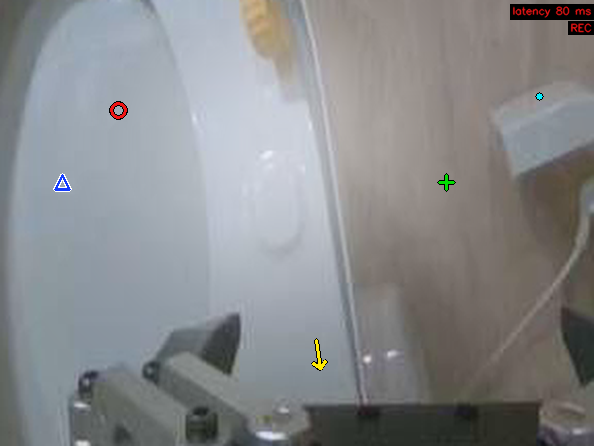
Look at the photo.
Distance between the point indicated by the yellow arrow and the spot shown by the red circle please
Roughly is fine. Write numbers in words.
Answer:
Nine inches
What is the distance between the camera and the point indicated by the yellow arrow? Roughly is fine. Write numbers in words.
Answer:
Seventeen inches
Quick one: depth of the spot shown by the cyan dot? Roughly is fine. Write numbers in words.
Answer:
Twenty-six inches
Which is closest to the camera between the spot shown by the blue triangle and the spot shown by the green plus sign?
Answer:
The spot shown by the blue triangle
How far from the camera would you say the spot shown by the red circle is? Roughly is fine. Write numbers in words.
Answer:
Twenty-one inches
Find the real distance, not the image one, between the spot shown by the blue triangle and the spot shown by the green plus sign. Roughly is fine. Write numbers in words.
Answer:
Sixteen inches
